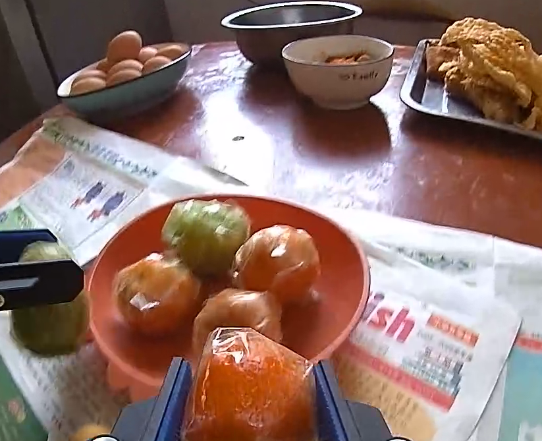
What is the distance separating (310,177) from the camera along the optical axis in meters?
0.315

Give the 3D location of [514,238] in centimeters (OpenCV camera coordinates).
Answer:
(16.6, 0.7, 24.0)

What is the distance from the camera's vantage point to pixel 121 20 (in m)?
0.995

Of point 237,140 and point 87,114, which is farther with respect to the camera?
point 87,114

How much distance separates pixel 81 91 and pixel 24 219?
0.208m

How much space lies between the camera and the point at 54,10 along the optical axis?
76.5 cm

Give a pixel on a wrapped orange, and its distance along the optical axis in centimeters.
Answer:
(249, 405), 9.7 centimeters

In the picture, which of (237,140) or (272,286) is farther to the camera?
(237,140)

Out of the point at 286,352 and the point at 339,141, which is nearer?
the point at 286,352

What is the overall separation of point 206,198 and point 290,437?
0.186 meters

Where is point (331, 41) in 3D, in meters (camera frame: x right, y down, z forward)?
(0.071, -0.210, 0.436)

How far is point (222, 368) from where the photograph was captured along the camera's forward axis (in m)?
0.105

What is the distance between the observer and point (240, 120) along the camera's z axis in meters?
0.411

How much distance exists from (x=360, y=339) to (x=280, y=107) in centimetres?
29.5

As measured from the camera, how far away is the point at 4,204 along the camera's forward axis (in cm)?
35.9

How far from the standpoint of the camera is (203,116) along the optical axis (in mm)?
433

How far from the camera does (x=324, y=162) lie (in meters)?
0.331

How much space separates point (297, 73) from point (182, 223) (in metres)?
0.232
